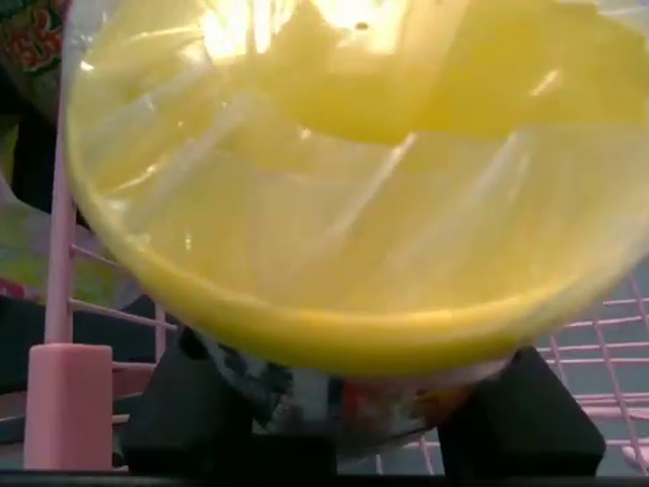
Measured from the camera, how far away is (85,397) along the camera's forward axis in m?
0.143

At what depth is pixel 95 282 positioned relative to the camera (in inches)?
12.79

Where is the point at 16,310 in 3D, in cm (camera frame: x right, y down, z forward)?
(-28.9, 6.3, 39.7)

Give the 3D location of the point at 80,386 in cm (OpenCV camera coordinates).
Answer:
(-8.2, 4.8, 14.3)

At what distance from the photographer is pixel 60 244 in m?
0.154

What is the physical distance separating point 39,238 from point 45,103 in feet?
0.424

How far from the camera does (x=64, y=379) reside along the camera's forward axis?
138 millimetres

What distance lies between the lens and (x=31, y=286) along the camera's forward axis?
0.320m

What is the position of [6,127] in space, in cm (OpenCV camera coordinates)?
(-25.7, -9.3, 34.0)

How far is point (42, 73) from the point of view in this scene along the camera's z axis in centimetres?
30.7

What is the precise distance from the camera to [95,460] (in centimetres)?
14.0

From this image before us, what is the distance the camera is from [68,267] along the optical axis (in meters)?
0.153

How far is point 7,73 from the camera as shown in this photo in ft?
1.037
